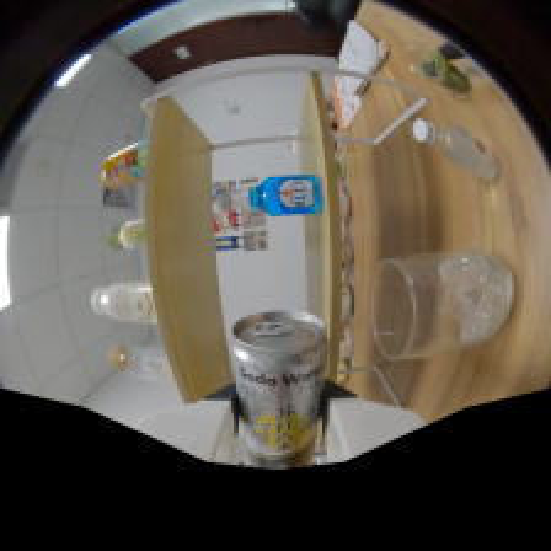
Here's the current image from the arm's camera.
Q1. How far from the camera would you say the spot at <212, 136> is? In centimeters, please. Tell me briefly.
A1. It's roughly 180.5 cm from the lens.

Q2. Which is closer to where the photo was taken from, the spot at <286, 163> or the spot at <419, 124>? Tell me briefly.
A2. The spot at <419, 124>, by the look of it.

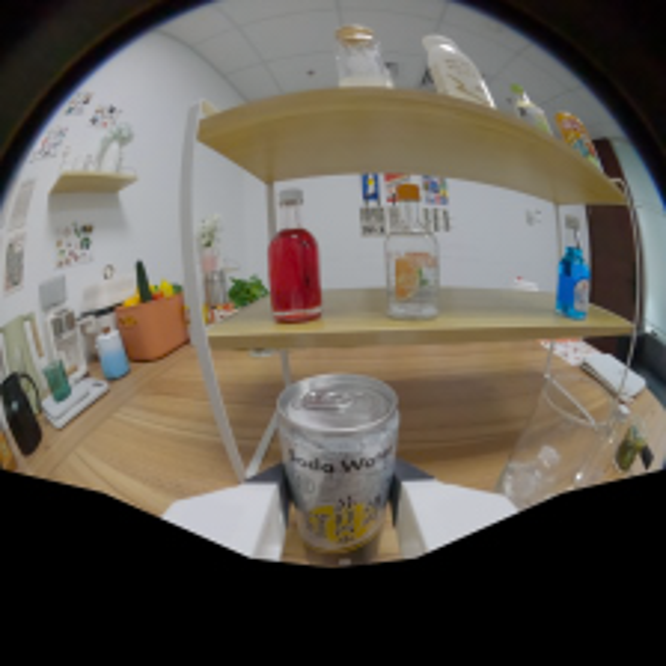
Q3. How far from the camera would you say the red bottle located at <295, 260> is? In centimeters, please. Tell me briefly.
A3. It's roughly 17.1 cm from the lens.

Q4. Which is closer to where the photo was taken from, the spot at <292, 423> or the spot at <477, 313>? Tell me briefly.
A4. The spot at <292, 423>, by the look of it.

